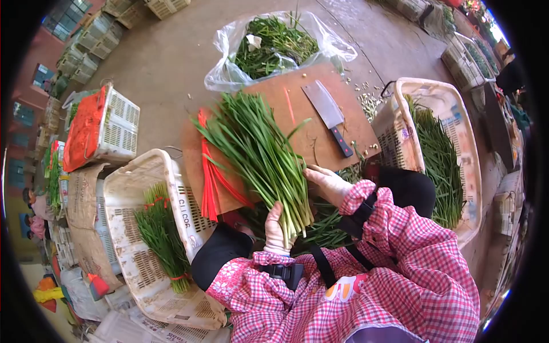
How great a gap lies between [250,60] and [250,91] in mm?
242

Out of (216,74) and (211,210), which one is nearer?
(211,210)

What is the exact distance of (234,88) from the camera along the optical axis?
61.6 cm

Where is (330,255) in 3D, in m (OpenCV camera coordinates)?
(0.184, 0.264, 0.457)

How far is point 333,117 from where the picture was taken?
0.49 meters

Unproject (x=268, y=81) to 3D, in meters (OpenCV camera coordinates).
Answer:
(-0.002, -0.289, 0.546)

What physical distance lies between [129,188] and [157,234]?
26.1 cm

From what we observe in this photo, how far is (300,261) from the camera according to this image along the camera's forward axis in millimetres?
474

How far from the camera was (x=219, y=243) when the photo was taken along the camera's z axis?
47.9 centimetres

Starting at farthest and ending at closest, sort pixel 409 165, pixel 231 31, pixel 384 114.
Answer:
pixel 231 31 > pixel 384 114 > pixel 409 165

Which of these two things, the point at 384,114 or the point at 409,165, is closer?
the point at 409,165

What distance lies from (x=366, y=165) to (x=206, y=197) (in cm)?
67.3

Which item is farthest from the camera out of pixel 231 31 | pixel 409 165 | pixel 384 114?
pixel 231 31

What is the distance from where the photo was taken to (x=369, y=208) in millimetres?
309

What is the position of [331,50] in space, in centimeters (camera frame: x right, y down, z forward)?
(24.9, -46.3, 55.5)

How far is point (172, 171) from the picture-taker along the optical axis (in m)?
0.49

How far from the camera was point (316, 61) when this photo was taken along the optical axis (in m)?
0.58

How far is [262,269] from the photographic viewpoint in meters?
0.35

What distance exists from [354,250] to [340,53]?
2.371ft

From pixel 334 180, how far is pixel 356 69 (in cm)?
85.4

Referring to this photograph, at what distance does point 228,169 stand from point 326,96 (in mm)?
385

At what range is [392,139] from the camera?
0.54m

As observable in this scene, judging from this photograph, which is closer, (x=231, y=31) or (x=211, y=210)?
(x=211, y=210)
